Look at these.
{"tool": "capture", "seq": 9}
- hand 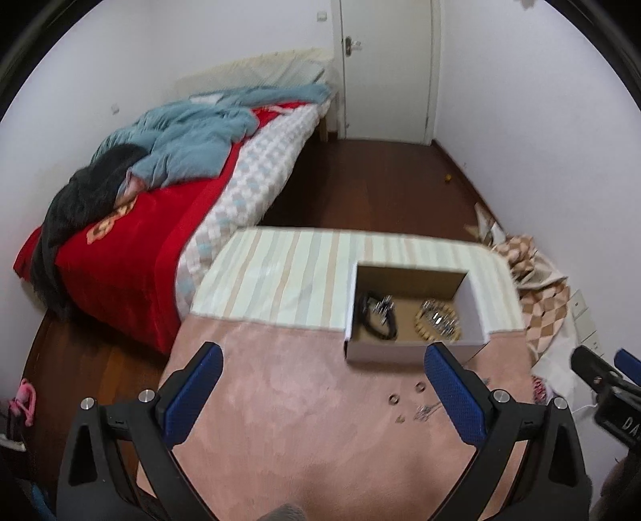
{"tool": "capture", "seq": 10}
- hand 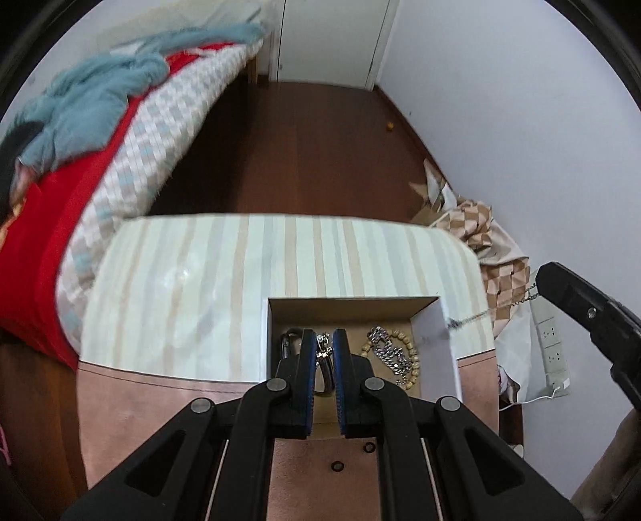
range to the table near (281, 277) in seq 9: 0.425 meters
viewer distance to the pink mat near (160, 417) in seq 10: 0.192 meters
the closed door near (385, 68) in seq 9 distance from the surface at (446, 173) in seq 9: 1.091 meters
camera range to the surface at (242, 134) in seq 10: 1.141 meters
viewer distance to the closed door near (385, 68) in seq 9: 1.546 meters
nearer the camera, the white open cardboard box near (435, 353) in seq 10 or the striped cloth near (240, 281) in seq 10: the white open cardboard box
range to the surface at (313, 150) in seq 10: 1.142 meters
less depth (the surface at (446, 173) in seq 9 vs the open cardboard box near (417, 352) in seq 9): the open cardboard box near (417, 352) in seq 9
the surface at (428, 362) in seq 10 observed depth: 0.245 meters
